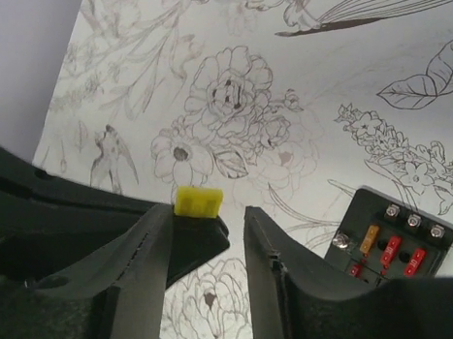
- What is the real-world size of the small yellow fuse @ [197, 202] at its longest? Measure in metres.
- 0.019 m
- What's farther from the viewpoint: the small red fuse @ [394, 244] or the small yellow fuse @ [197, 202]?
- the small red fuse
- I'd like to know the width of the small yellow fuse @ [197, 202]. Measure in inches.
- 0.5 in
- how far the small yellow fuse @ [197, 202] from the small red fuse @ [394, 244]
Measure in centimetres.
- 15.2 cm
